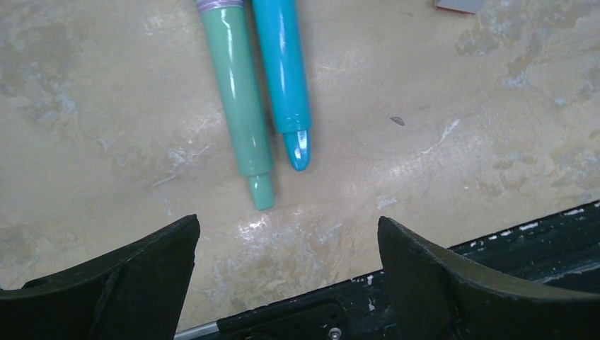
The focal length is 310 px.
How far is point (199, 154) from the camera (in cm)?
28.5
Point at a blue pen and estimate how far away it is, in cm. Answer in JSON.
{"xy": [276, 15], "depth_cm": 22.8}
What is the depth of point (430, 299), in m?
0.09
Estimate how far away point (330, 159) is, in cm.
28.7
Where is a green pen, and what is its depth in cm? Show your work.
Pixel: (244, 127)
Edge pixels: (222, 106), (259, 97)
Apparent size = √((259 - 222)² + (106 - 97)²) = 38 px
Actual size ≈ 3.1 cm
Depth = focal length × actual size / apparent size = 310 × 3.1 / 38 = 25.3 cm
